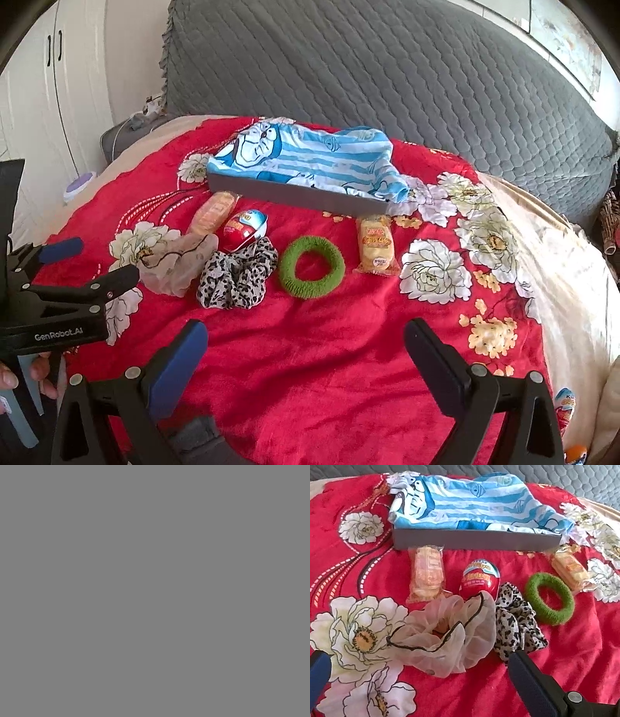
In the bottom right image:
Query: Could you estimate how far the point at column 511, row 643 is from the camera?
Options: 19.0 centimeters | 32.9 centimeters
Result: 19.0 centimeters
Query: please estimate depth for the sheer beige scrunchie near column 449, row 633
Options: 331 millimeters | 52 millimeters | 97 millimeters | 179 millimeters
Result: 179 millimeters
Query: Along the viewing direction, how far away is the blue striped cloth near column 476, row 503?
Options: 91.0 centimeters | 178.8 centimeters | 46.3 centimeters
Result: 46.3 centimeters
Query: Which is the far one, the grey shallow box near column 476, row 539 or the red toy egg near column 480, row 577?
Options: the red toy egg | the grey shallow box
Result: the grey shallow box
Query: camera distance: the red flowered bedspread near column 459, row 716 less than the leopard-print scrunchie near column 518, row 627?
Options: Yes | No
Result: Yes
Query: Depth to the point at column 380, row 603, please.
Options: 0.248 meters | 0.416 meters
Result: 0.248 meters
